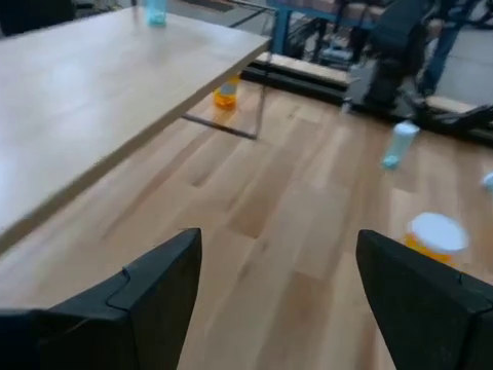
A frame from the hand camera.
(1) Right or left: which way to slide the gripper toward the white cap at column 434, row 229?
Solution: right
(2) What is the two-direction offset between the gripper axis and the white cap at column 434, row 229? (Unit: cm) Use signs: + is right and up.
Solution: 15.0, -8.2
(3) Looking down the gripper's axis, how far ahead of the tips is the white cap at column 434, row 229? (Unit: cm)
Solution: 17.1
